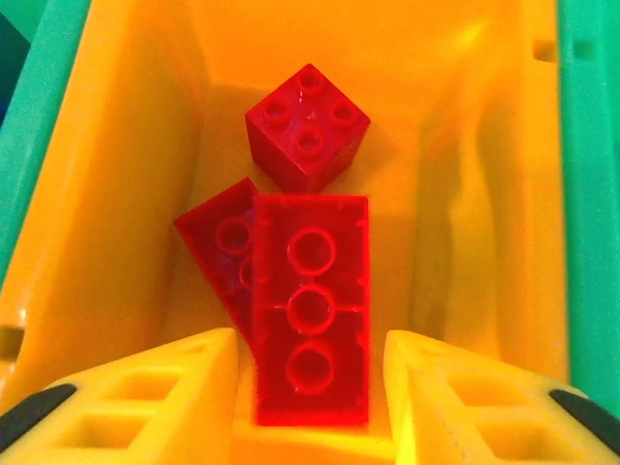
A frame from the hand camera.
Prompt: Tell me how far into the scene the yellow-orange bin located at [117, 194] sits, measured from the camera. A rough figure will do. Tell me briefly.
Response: Depth: 98 millimeters.

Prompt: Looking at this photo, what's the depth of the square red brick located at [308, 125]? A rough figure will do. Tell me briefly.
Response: Depth: 128 millimeters.

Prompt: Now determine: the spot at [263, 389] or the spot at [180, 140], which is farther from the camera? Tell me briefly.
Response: The spot at [180, 140], it's more distant.

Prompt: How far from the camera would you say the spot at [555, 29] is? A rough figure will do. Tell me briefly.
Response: About 100 millimeters.

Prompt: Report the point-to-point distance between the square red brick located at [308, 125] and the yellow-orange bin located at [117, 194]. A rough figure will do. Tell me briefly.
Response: Close to 64 millimeters.

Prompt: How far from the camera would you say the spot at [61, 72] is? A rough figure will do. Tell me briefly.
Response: Around 89 millimeters.

